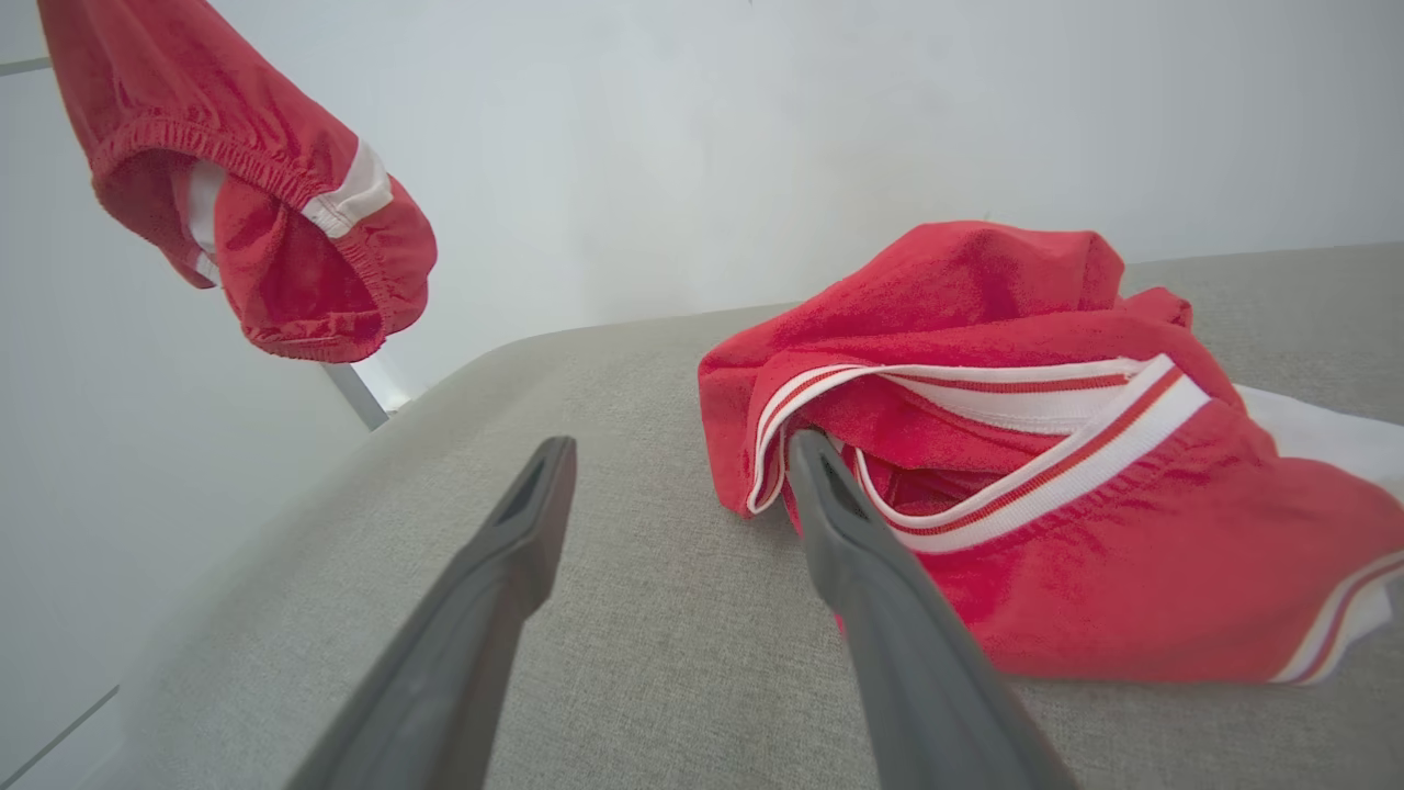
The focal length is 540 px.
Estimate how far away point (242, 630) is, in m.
0.35
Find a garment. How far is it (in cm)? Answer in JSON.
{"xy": [236, 173], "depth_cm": 28.6}
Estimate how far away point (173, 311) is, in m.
0.89
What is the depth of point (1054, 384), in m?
0.16
